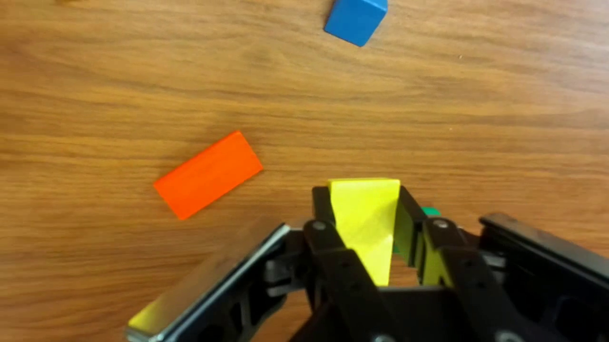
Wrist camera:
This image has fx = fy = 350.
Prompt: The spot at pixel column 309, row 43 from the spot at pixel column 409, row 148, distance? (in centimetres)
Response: 10.0 cm

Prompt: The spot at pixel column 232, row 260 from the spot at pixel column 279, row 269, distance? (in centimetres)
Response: 1.8 cm

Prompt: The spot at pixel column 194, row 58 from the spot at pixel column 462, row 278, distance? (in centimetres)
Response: 18.5 cm

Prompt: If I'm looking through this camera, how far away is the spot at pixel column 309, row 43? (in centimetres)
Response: 21.9 cm

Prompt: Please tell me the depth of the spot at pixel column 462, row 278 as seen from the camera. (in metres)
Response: 0.089 m

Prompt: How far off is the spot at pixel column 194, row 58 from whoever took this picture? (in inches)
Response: 8.1 in

